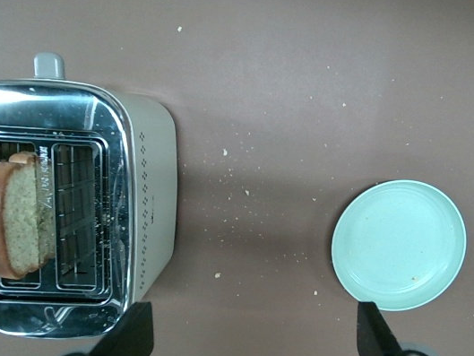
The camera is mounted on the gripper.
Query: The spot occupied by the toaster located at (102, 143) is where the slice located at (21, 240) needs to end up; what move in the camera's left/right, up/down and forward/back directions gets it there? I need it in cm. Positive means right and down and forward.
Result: (6.1, -8.5, 1.7)
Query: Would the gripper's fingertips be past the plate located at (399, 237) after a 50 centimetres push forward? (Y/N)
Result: Y
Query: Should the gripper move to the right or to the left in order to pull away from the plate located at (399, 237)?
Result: left
